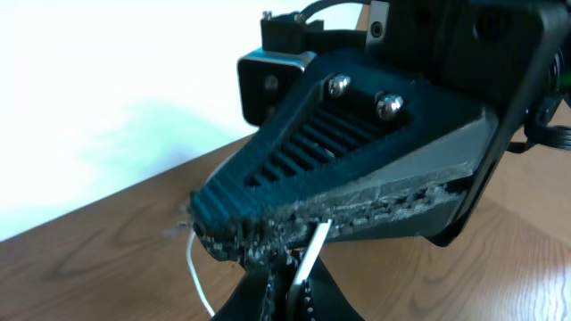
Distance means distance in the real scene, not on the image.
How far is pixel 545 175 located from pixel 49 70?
1.024 meters

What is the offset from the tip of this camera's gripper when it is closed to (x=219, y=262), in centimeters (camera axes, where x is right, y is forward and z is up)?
(-11.9, 41.6, -14.6)

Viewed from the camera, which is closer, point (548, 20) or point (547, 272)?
point (548, 20)

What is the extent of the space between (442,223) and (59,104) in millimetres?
499

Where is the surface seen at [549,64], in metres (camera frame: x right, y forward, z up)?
(0.068, 0.075, 0.025)

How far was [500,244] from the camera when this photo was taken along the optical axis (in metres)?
0.694

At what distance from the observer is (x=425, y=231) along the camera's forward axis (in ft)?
0.312

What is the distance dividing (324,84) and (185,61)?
1.596ft

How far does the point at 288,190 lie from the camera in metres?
0.073

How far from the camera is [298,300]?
0.240 ft

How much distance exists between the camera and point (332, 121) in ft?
0.307

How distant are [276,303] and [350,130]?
53mm

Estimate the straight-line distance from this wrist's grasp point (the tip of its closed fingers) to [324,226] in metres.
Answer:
0.028

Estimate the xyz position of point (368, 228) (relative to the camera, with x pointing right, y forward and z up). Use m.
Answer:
(0.023, 0.083, -0.019)

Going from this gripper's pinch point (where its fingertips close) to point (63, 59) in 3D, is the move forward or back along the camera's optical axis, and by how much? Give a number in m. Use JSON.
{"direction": "forward", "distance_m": 0.286}

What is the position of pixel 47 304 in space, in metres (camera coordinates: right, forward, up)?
(-0.341, 0.408, -0.204)

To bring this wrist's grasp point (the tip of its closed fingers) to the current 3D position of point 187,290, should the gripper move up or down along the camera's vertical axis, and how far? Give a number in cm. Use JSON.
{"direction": "down", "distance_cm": 17.5}

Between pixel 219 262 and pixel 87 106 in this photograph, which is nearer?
pixel 87 106

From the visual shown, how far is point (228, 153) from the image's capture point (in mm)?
726

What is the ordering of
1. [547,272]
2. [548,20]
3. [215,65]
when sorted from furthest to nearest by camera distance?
1. [547,272]
2. [215,65]
3. [548,20]

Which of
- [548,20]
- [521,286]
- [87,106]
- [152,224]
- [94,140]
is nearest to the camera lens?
[548,20]

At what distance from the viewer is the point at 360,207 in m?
0.077

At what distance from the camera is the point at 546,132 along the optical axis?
109mm

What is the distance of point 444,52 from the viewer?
0.086 metres

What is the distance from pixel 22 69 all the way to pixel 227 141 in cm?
42.7

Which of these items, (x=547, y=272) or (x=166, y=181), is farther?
(x=547, y=272)

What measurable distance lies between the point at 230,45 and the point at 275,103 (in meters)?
0.474
